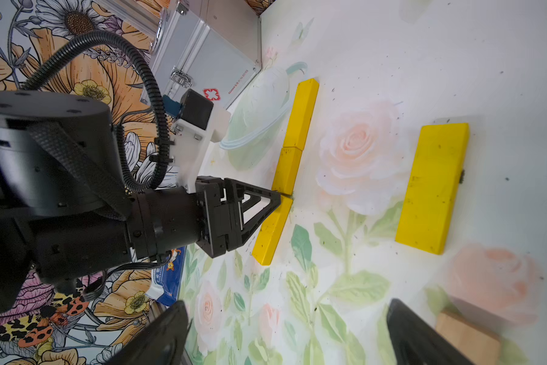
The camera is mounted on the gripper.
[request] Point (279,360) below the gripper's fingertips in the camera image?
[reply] yes
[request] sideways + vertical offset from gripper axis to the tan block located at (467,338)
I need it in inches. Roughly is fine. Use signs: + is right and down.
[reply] [4, 2]
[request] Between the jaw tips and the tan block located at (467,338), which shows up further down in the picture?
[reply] the tan block located at (467,338)
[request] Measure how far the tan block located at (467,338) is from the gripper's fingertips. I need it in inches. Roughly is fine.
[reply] 5
